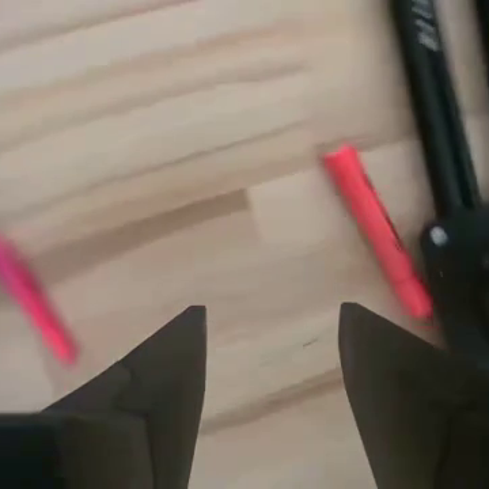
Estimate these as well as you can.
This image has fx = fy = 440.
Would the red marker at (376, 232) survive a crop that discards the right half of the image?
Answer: no
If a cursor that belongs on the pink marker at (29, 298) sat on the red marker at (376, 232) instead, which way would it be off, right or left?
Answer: right
